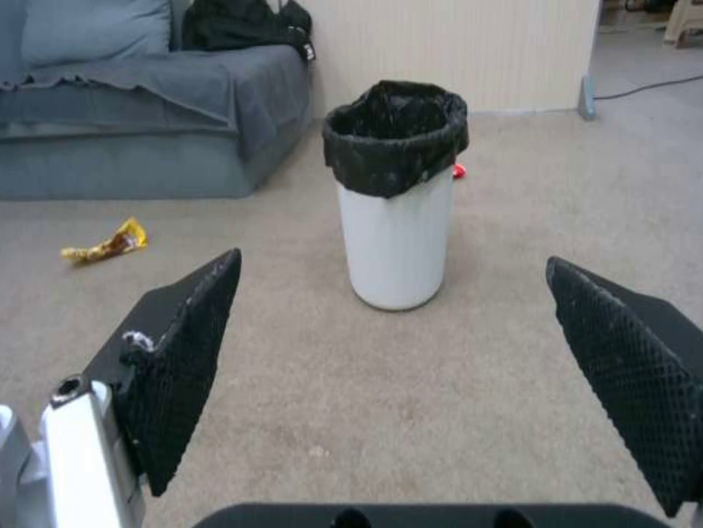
Q1. What's the depth of pixel column 211, row 115 in this frame? Roughly is fine.
A1. About 104cm from the camera.

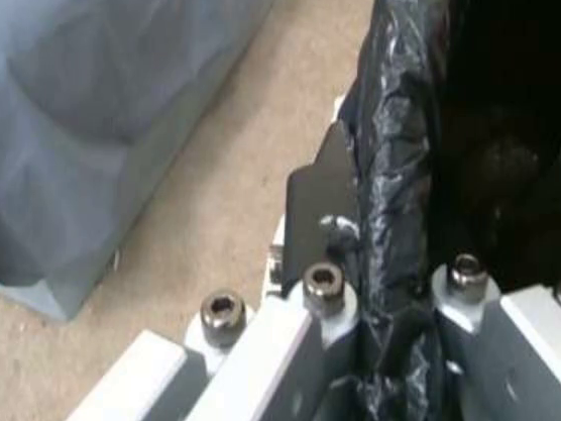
Q2. What's the depth of pixel column 7, row 151 in this frame? Roughly is fine.
A2. About 42cm from the camera.

